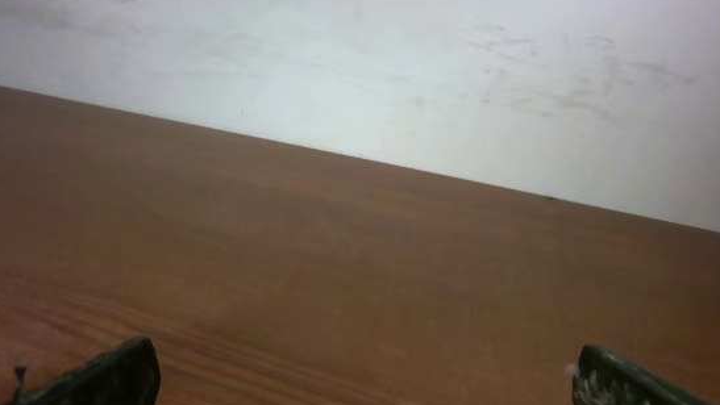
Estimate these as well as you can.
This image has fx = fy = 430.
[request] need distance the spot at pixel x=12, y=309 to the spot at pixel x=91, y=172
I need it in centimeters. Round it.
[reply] Around 24 cm
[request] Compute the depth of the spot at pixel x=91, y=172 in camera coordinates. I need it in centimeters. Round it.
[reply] Around 52 cm
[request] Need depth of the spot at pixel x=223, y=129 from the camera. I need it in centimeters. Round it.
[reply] Around 69 cm
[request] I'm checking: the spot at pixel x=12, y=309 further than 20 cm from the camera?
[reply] Yes
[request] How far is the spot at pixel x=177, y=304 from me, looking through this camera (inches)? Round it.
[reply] Around 14 in
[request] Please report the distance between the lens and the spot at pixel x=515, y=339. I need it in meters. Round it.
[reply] Around 0.35 m
